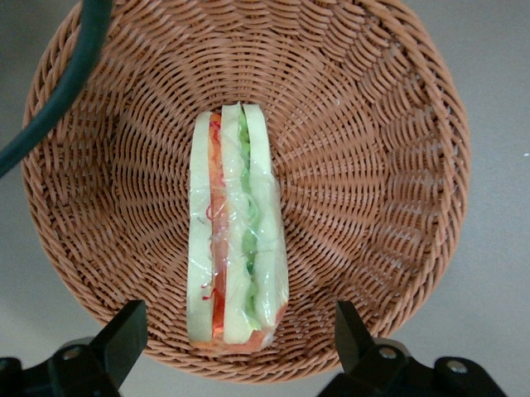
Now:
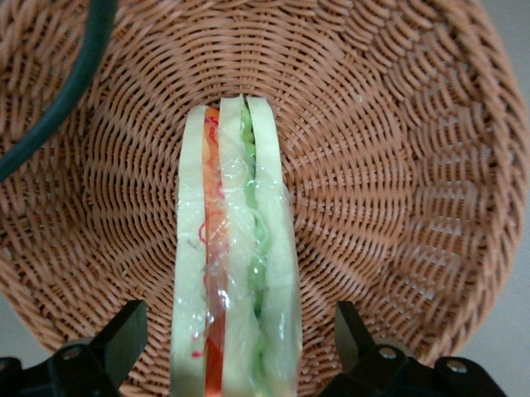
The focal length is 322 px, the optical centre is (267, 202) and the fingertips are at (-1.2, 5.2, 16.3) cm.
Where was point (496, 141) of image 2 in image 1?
[442, 137]
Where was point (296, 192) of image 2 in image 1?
[286, 181]
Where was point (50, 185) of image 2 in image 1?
[86, 179]
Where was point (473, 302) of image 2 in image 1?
[428, 267]
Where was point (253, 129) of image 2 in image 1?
[248, 131]
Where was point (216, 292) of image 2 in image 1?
[219, 254]
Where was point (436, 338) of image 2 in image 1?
[400, 297]
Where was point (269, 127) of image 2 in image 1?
[261, 129]
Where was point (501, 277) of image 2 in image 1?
[450, 247]
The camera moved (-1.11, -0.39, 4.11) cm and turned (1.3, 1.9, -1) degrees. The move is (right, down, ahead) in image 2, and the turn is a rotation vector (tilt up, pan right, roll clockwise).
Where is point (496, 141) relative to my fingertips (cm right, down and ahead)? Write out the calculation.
Match in image 1: (442, 137)
Lens distortion: small
With the camera's turn undone = (442, 137) rotated by (-1.3, -1.9, 1) degrees = (429, 149)
Disparity in x = 429 - 496 = -67 px
Pixels from centre = 429 - 267 = 162 px
Depth = (focal length * move right - pixels from centre * move ahead) / disparity = (322 * (-1.11) - 162 * 4.11) / (-67) = (-357.42 - 665.82) / (-67) = -1023.24 / (-67) = 15.3 cm
Right of the camera = (x - centre x) * depth / focal length = (496 - 267) * 15.3 / 322 = 10.9 cm
Down from the camera = (y - centre y) * depth / focal length = (141 - 202) * 15.3 / 322 = -2.9 cm
From the fingertips = (right, down, depth) - fingertips = (10.9, -2.9, 15.3) - (-1.2, 5.2, 16.3) = (12.1, -8.1, -1.0) cm
Between the fingers? no
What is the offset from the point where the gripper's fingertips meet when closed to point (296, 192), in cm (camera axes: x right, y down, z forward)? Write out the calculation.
Match in image 1: (286, 181)
Lens distortion: small
With the camera's turn undone = (286, 181) rotated by (-1.3, -1.9, 1) degrees = (276, 189)
Disparity in x = 276 - 296 = -20 px
Pixels from centre = 276 - 267 = 9 px
Depth = (focal length * move right - pixels from centre * move ahead) / disparity = (322 * (-1.11) - 9 * 4.11) / (-20) = (-357.42 - 36.99) / (-20) = -394.41 / (-20) = 19.7 cm
Right of the camera = (x - centre x) * depth / focal length = (296 - 267) * 19.7 / 322 = 1.8 cm
Down from the camera = (y - centre y) * depth / focal length = (192 - 202) * 19.7 / 322 = -0.6 cm
From the fingertips = (right, down, depth) - fingertips = (1.8, -0.6, 19.7) - (-1.2, 5.2, 16.3) = (3.0, -5.8, 3.4) cm
Between the fingers? no
